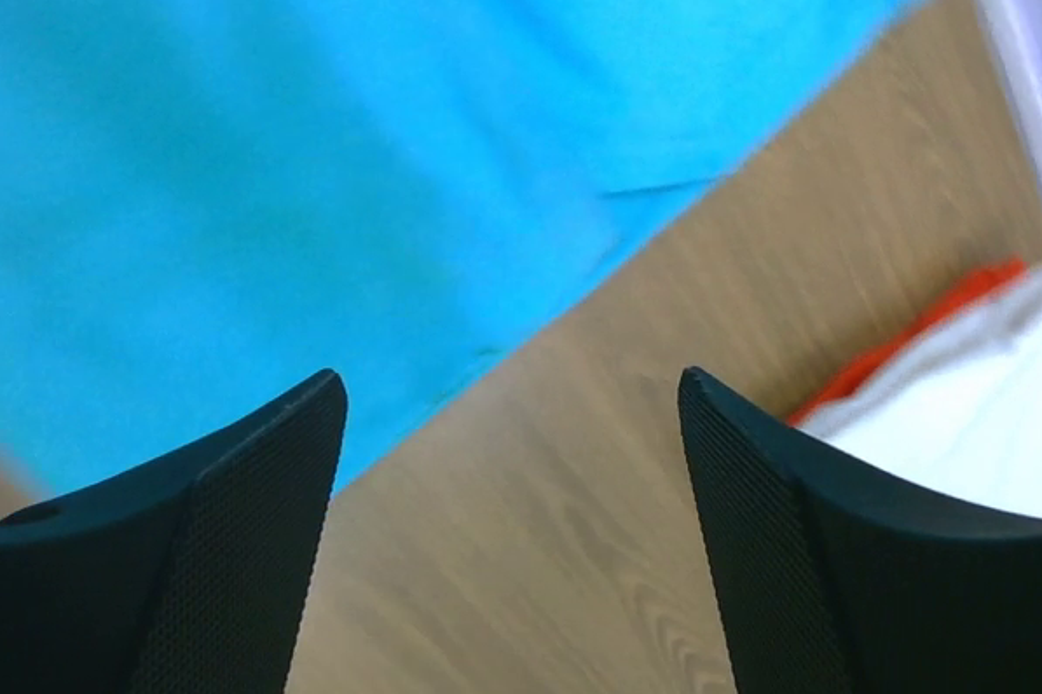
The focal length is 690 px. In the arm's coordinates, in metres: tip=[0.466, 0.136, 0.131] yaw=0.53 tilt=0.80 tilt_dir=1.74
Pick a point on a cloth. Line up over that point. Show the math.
Cloth: pixel (349, 122)
Where the gripper would land: (412, 308)
Error right in the image ≈ -0.020 m
Error up in the image ≈ 0.066 m
Image right, in the arm's axes = (cos(yaw), sin(yaw)) = (cos(0.53), sin(0.53)) = (0.863, 0.506)
Image up, in the arm's axes = (-sin(yaw), cos(yaw)) = (-0.506, 0.863)
Move = error right × image right + error up × image up = -0.020 × (0.863, 0.506) + 0.066 × (-0.506, 0.863) = (-0.051, 0.047) m
New position = tip + move = (0.466, 0.136) + (-0.051, 0.047) = (0.415, 0.183) m
Length of the move = √((-0.051)² + 0.047²) = 0.069 m
Lined up to begin with (within 0.02 m)? 0.069 ≥ 0.02, so no
